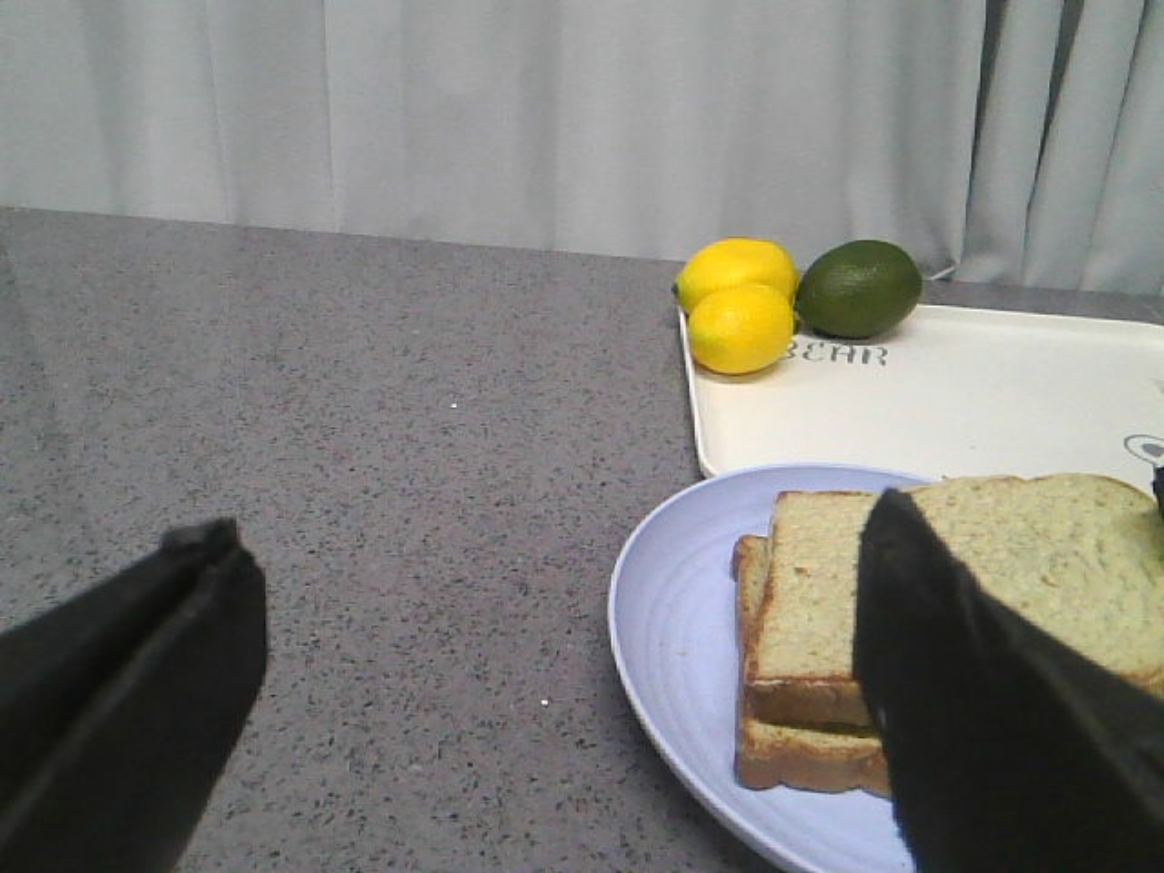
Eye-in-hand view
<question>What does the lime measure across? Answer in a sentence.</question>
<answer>From the image, the width of the lime is estimated at 8 cm.</answer>
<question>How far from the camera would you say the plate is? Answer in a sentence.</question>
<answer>Measured from the camera, the plate is 36 cm away.</answer>
